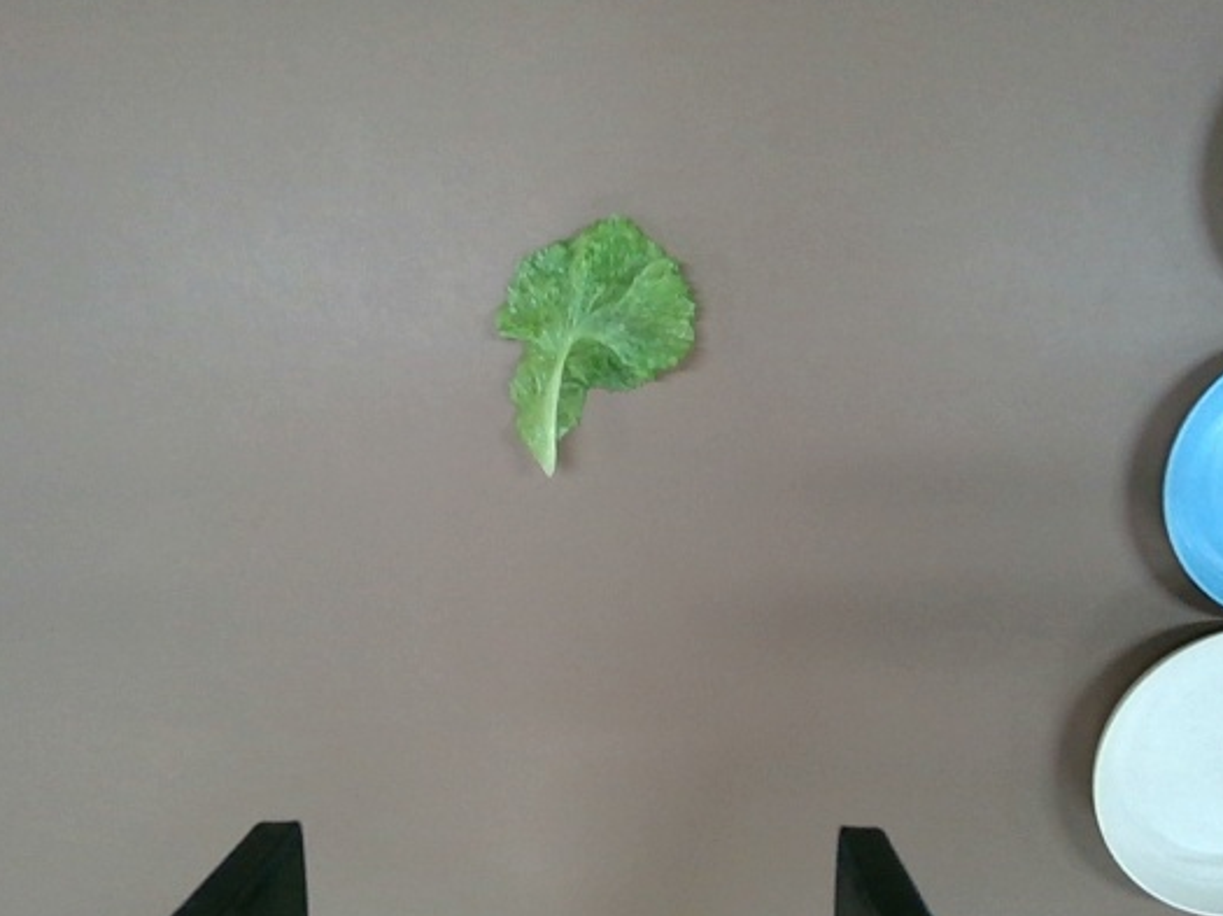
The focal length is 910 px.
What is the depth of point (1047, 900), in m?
0.694
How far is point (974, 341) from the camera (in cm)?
61.3
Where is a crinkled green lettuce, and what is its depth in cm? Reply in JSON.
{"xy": [602, 306], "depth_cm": 60.2}
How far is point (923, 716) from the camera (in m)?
0.668
